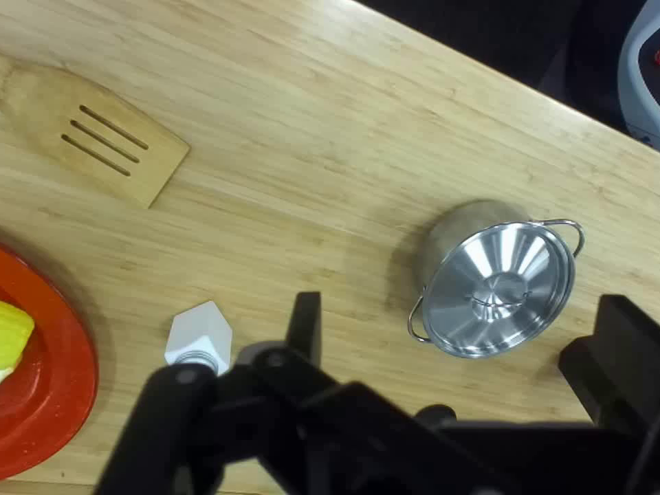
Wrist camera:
(1) Give the depth of the surface at (267, 74) relative to the camera. (Unit: cm)
Solution: 33.9 cm
(2) The small grip near (498, 303) — depth? (Unit: cm)
Solution: 37.5 cm
(3) Judge whether the surface at (647, 245) lies more than 85 cm away from the camera. Reply YES or NO.
Solution: NO
(4) Find the depth of the surface at (70, 433). (Unit: cm)
Solution: 43.9 cm
(5) So how far away from us is the surface at (382, 265) in this picture? (Unit: cm)
Solution: 42.1 cm
(6) is the surface at (326, 102) further away than 90 cm from cam
Reply YES or NO.
Solution: NO
